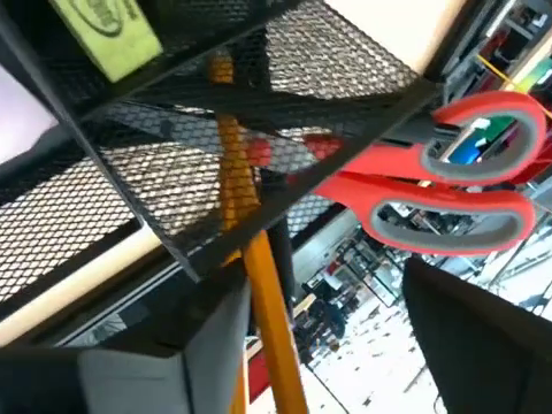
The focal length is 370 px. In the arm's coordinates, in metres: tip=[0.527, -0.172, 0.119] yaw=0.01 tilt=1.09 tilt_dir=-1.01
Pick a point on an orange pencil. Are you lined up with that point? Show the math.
Orange pencil: at (248, 248)
Spot straight below the gripper: (239, 185)
Offset right in the image ≈ -0.013 m, ignoring height (the point only appears right of the landing spot because of the viewpoint)
Offset up in the image ≈ 0.006 m, ignoring height (the point only appears below the landing spot because of the viewpoint)
Image right, in the arm's axes = (cos(yaw), sin(yaw)) = (cos(0.01), sin(0.01)) = (1.000, 0.010)
Image up, in the arm's axes = (-sin(yaw), cos(yaw)) = (-0.010, 1.000)
Move = offset right × image right + offset up × image up = -0.013 × (1.000, 0.010) + 0.006 × (-0.010, 1.000) = (-0.013, 0.006) m
New position = tip + move = (0.527, -0.172) + (-0.013, 0.006) = (0.514, -0.166) m
Length of the move = √((-0.013)² + 0.006²) = 0.014 m
Lined up (within 0.02 m)? 0.014 < 0.02, so yes
